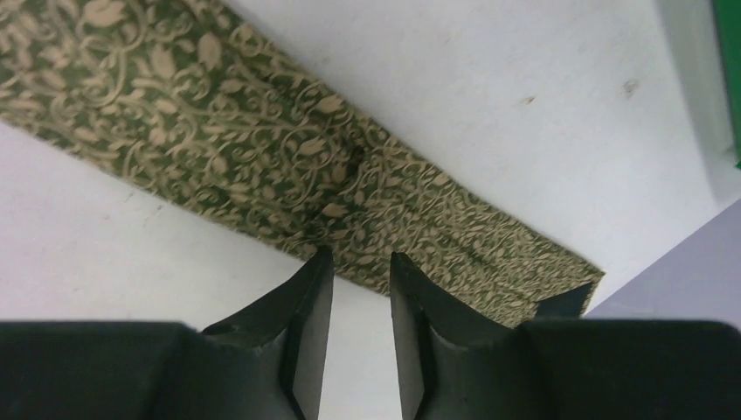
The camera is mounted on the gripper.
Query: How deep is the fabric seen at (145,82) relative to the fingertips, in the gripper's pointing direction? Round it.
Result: 1 centimeter
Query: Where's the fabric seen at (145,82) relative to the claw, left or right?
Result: left
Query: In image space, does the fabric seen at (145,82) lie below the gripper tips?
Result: no
